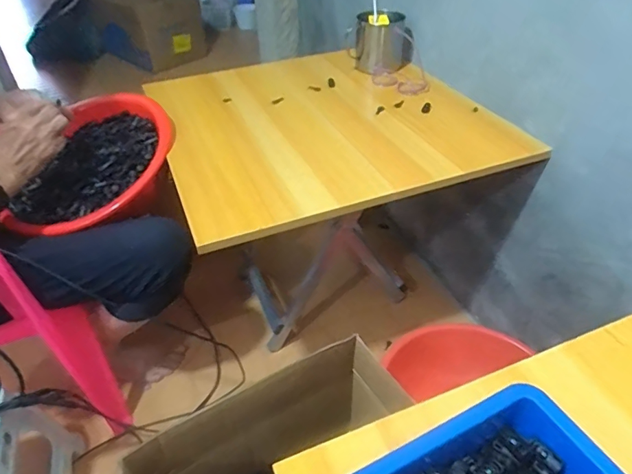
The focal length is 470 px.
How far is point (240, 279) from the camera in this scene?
1243 millimetres

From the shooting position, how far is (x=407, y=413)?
1.389 ft

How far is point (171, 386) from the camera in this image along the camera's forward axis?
1028 mm

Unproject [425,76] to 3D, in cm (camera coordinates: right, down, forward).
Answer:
(22.5, -32.9, 96.2)

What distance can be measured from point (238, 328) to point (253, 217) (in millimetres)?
536

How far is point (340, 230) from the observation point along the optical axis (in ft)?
3.166

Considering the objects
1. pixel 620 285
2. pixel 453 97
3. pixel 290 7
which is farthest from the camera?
pixel 290 7

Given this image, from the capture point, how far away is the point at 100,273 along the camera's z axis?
0.736 meters

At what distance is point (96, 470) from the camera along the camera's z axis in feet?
3.022

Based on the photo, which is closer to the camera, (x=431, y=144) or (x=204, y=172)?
(x=204, y=172)

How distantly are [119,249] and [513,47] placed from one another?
0.730 m

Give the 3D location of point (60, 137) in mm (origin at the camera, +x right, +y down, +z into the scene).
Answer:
(-395, -153, 723)

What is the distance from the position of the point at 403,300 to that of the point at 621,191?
0.620 meters

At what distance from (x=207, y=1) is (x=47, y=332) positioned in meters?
2.323

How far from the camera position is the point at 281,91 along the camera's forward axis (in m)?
0.976

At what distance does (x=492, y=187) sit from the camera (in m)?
0.937

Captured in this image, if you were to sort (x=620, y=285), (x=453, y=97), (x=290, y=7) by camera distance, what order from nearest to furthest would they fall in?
(x=620, y=285)
(x=453, y=97)
(x=290, y=7)

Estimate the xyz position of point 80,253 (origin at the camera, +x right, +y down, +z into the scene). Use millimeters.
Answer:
(-370, 26, 736)

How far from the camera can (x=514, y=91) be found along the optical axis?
0.814 metres

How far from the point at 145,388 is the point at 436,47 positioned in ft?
3.132

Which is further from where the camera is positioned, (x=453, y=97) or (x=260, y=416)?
(x=453, y=97)

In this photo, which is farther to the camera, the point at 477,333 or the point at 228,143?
the point at 477,333

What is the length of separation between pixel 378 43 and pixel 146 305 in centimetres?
71.5
